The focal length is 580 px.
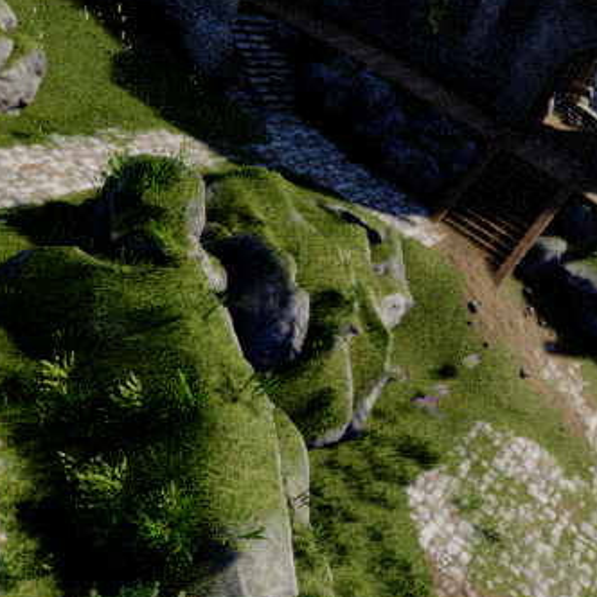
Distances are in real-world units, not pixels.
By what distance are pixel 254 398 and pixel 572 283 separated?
49.8 ft

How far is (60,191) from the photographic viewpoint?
13.6 metres

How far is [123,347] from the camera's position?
896 cm

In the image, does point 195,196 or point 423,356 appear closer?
point 195,196

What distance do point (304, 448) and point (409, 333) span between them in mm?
6887

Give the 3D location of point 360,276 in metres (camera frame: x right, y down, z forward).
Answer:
(1.70, -0.47, 16.16)

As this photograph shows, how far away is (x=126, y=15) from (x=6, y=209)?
14.4 metres

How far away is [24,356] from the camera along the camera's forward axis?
903 cm

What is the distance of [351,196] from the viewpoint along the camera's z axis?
20.0m

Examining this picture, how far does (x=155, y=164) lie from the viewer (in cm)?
1236

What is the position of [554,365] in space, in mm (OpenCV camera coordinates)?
(8614, 2392, 19302)

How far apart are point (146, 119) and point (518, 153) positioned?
43.8 ft

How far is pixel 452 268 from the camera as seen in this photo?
63.0 ft

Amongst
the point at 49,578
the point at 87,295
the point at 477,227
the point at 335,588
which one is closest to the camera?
the point at 49,578

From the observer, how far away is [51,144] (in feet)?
50.0

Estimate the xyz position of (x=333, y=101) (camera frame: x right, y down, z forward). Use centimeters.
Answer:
(133, -715, 2372)

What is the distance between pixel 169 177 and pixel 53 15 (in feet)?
44.6

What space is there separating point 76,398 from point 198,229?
506 centimetres

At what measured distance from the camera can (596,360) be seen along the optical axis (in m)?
20.6

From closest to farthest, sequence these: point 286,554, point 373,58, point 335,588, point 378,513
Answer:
1. point 286,554
2. point 335,588
3. point 378,513
4. point 373,58

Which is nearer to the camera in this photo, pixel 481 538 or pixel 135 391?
pixel 135 391

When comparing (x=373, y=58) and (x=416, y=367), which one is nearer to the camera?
(x=416, y=367)

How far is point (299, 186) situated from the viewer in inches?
758
